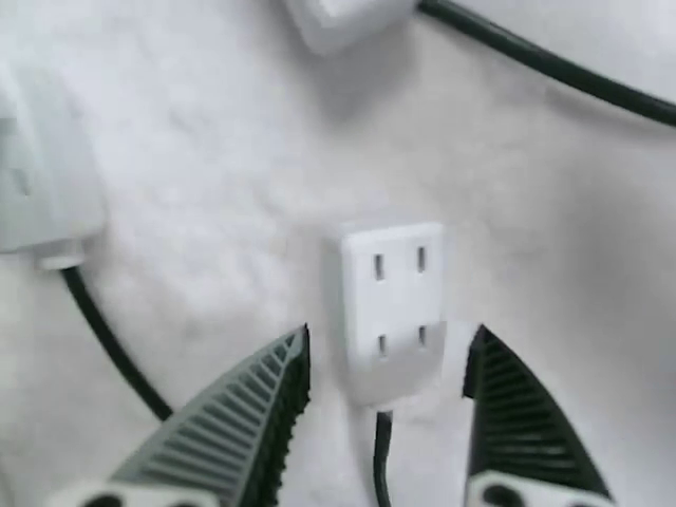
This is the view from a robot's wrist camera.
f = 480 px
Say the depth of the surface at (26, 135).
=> 5 inches
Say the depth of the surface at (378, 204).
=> 5 inches
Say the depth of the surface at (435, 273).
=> 5 inches
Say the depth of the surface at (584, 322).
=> 6 inches
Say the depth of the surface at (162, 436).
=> 4 inches
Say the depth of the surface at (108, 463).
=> 7 inches
